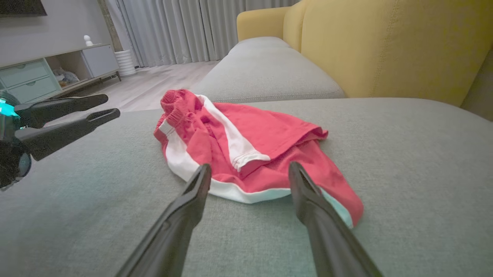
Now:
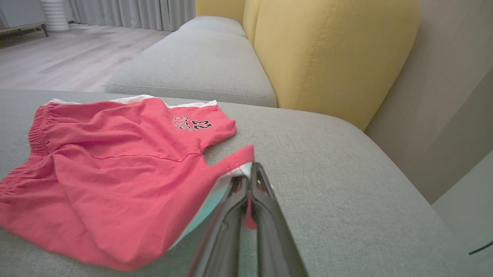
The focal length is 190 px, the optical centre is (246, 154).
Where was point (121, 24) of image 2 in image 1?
[175, 62]
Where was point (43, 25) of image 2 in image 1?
[117, 72]
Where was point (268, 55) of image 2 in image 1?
[324, 56]
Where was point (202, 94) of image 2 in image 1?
[270, 98]
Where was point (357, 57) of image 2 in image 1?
[440, 31]
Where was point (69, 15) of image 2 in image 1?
[135, 61]
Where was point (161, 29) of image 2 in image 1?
[208, 60]
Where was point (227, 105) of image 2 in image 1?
[305, 101]
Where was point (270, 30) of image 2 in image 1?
[323, 32]
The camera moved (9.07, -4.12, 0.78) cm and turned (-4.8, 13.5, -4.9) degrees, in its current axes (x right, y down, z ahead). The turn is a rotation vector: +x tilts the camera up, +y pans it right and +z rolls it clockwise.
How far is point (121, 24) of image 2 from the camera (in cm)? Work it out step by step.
Same point in image 1: (175, 62)
Lens distortion: too large to triangulate
Estimated depth: about 304.2 cm
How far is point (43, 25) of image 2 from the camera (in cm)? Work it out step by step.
Same point in image 1: (117, 72)
Lens distortion: too large to triangulate
Estimated depth: about 213.0 cm
